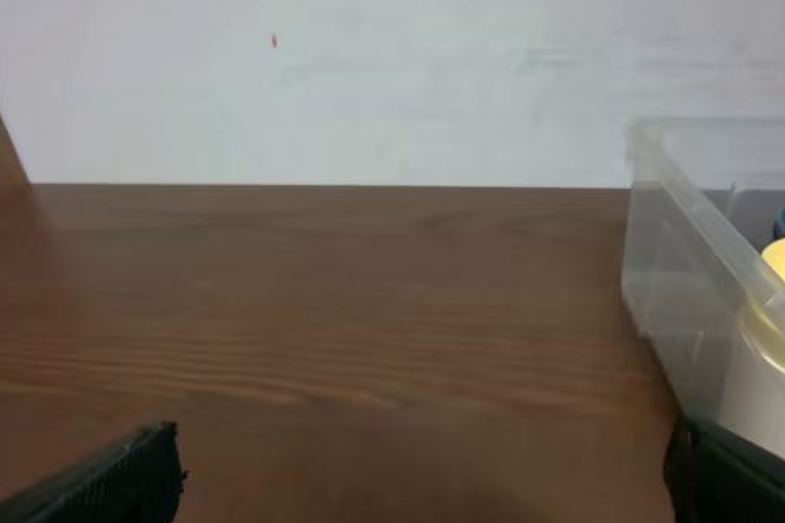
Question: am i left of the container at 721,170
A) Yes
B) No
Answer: A)

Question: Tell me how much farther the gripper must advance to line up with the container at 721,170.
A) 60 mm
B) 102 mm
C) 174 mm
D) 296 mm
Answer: D)

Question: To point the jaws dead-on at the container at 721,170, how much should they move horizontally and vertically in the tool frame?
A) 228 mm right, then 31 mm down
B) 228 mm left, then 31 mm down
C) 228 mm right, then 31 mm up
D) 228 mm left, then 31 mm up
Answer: A)

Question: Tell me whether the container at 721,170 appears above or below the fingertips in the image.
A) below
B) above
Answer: B)

